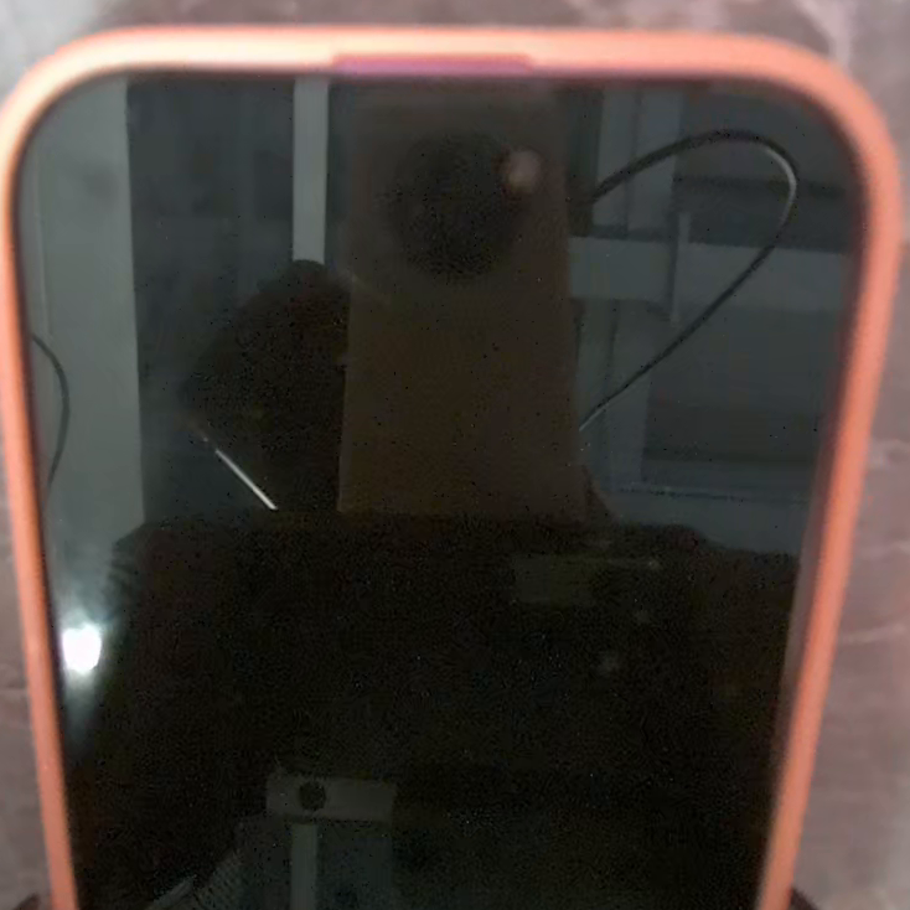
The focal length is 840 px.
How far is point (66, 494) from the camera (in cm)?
7.9
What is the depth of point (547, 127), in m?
0.068
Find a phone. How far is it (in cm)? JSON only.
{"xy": [440, 313], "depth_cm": 7.3}
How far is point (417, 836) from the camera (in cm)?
8.5
